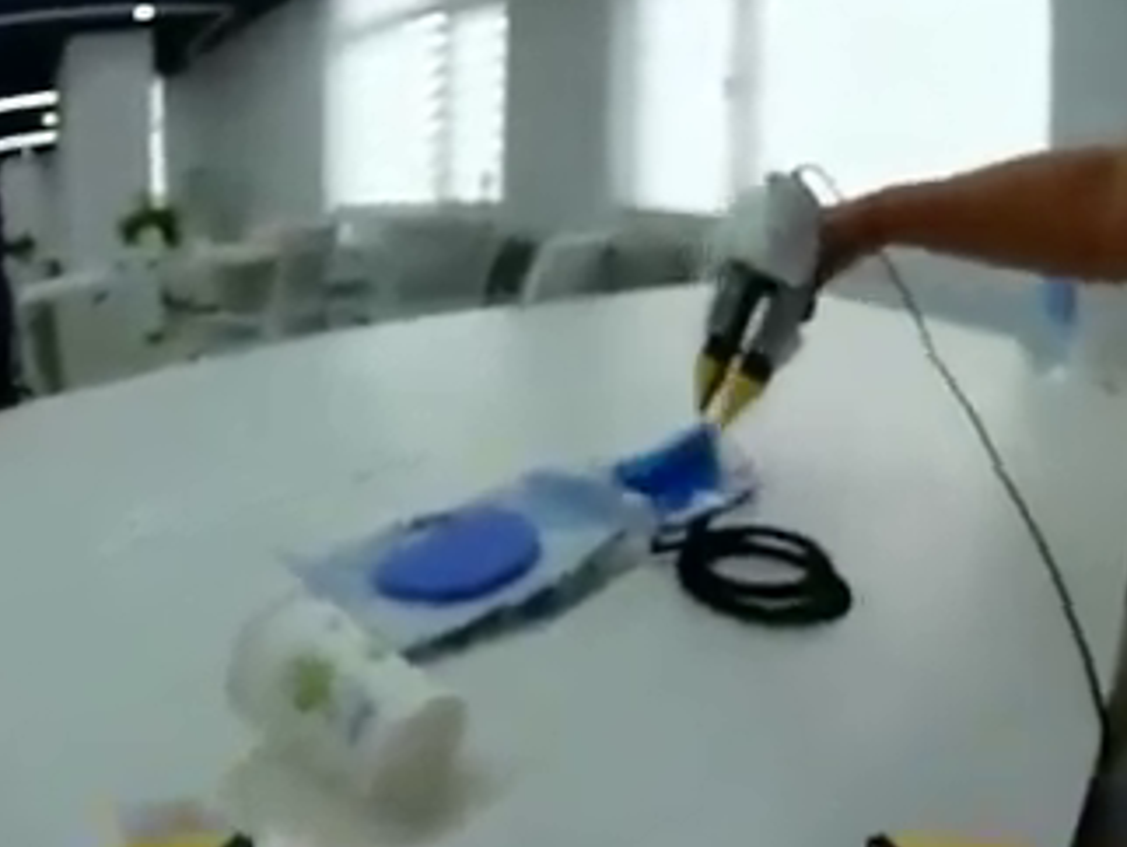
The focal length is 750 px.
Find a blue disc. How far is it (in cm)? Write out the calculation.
Location: (449, 558)
Endpoints: (372, 581), (537, 534)
Apparent span = √((537 − 372)² + (581 − 534)²) = 172 px
True span ≈ 10.7 cm
Distance from the camera = focal length × true span / apparent span = 750 × 10.7 / 172 = 46.7 cm
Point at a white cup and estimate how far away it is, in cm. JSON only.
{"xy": [320, 687], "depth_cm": 27.0}
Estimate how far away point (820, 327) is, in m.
1.38
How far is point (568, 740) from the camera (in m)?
0.32
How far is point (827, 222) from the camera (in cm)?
50.8
